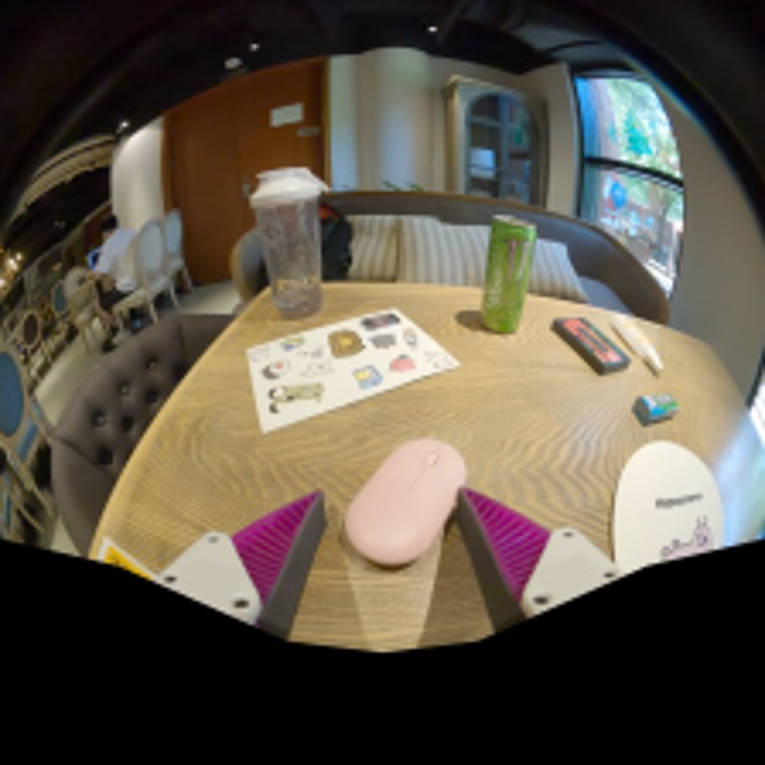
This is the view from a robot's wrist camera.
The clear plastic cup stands 20 centimeters high.
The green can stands 15 centimeters high.
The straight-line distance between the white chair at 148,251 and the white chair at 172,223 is 76 centimeters.
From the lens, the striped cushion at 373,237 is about 119 centimeters away.
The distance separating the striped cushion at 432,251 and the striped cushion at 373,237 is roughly 30 centimeters.
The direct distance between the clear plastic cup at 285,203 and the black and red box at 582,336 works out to 43 centimeters.
